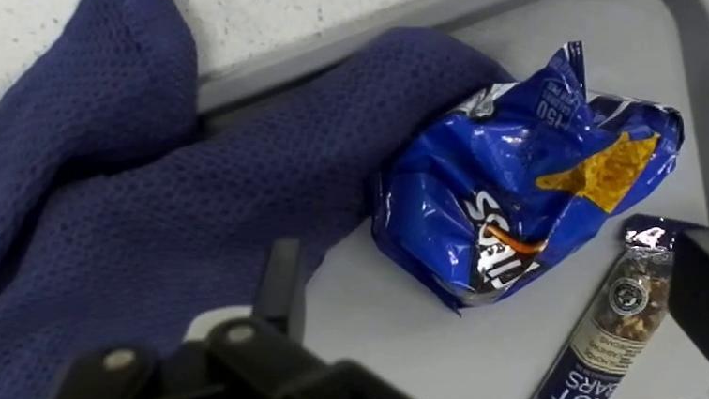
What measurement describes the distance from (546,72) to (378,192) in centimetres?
8.2

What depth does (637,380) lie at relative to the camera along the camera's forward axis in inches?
15.80

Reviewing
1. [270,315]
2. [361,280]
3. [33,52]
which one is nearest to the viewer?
[270,315]

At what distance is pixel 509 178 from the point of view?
10.72 inches

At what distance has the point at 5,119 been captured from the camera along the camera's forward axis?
0.961 feet

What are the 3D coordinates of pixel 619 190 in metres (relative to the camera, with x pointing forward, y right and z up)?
(0.279, 0.108, 0.004)

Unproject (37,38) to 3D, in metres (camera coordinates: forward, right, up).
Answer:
(0.307, -0.142, 0.072)

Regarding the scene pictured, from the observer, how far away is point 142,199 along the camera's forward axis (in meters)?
0.258

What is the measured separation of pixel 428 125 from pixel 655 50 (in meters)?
0.110

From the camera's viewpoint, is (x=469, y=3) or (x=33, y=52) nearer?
(x=469, y=3)

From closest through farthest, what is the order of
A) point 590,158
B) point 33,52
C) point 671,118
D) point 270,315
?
point 270,315 → point 590,158 → point 671,118 → point 33,52

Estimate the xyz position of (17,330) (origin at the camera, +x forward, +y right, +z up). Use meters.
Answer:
(0.276, -0.135, -0.052)

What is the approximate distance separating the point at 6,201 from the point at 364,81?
0.146 metres

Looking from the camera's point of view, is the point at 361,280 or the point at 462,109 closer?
the point at 462,109

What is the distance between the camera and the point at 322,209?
27.6cm

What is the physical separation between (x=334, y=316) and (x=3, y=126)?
19.0 cm

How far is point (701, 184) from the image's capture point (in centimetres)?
33.6

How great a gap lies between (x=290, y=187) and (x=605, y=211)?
13.2 centimetres

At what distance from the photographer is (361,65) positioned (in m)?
0.273

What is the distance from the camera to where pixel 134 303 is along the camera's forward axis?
0.956 ft

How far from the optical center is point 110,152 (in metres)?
0.273

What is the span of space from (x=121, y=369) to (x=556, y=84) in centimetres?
19.6

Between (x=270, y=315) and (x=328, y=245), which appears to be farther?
(x=328, y=245)
